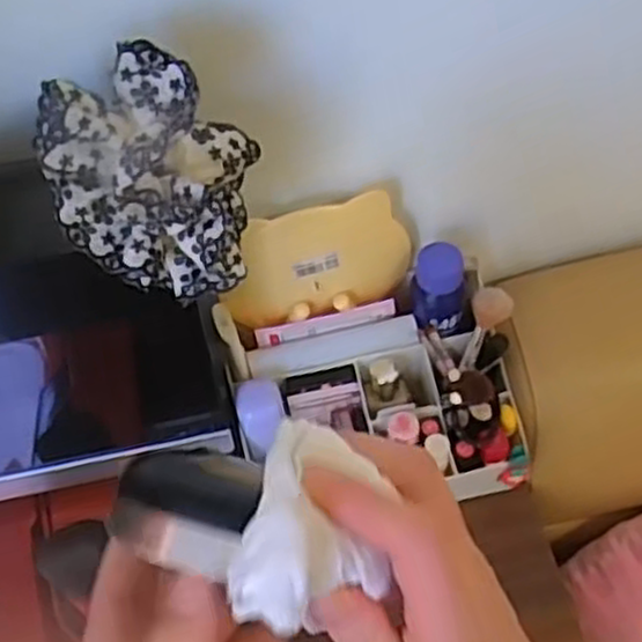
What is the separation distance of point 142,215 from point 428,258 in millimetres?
305

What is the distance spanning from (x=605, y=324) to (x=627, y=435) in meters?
0.12

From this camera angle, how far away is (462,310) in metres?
0.70

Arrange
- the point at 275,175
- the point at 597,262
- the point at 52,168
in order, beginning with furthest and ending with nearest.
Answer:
the point at 597,262 > the point at 275,175 > the point at 52,168

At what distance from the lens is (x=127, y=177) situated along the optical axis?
1.393 ft

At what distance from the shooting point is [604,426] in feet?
3.21

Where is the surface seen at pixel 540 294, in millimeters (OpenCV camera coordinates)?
(253, -31, 1018)

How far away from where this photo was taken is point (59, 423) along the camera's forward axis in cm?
78.1

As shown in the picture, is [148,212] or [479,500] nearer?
[148,212]

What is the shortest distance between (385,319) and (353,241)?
8.9cm

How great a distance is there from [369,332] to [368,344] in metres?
0.01

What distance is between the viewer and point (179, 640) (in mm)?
271

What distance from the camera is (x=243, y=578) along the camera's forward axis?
25.9 cm

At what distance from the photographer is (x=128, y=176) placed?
16.69 inches

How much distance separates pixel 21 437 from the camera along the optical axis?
0.78m

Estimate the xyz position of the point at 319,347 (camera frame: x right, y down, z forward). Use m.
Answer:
(-0.001, 0.022, 0.725)

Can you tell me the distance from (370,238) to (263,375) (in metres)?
0.14

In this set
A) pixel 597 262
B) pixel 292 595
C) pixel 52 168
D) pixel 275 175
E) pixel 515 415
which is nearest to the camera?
pixel 292 595

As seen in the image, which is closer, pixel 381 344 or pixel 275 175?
pixel 275 175

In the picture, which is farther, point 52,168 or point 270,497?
point 52,168

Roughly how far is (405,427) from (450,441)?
1.59 inches

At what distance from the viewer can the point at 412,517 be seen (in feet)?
0.96

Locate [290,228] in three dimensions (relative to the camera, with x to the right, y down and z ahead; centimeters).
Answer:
(-2.2, -6.9, 64.8)
